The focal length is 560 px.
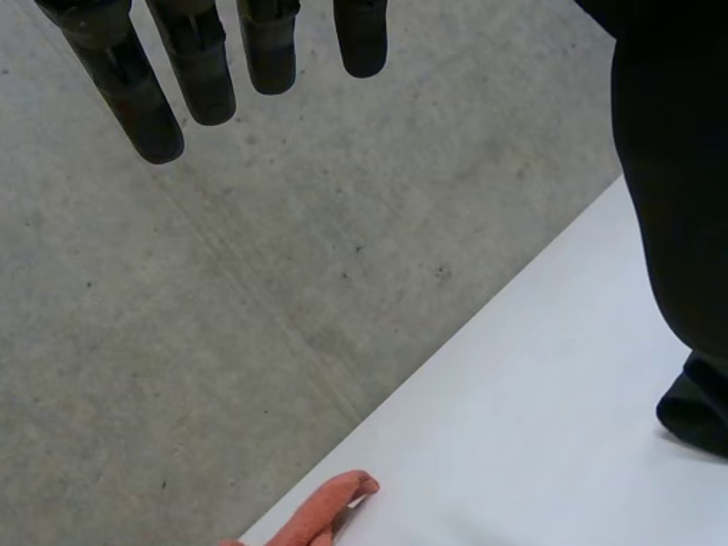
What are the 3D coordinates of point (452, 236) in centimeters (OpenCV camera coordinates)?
(12.2, -5.0, 76.7)

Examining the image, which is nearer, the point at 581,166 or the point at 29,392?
the point at 29,392

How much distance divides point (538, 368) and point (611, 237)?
0.253 m

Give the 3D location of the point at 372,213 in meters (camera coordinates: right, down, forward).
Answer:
(0.012, -0.077, 0.731)

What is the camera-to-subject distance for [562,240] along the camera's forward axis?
784mm

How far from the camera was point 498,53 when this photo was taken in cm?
83.8

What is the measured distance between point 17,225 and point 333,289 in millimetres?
347

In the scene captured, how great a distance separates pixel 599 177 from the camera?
2.870 ft

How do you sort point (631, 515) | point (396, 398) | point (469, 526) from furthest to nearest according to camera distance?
point (396, 398)
point (469, 526)
point (631, 515)

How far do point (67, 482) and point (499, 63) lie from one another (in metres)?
0.775

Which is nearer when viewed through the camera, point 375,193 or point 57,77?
point 57,77

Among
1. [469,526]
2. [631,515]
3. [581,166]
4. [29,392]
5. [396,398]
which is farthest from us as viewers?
[581,166]

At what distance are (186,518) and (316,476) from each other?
146 mm

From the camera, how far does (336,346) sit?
689 millimetres

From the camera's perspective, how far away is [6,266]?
1.901ft

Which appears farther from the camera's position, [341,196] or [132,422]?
[341,196]

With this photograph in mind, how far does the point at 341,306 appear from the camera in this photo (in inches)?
27.50

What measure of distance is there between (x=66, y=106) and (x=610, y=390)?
0.610 meters

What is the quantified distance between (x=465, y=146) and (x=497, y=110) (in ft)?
0.272

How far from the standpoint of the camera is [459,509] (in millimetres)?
373

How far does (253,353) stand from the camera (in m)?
0.654

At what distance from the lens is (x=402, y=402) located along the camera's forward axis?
2.104 ft

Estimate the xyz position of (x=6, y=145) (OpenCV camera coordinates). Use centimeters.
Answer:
(-37.3, -13.4, 59.6)
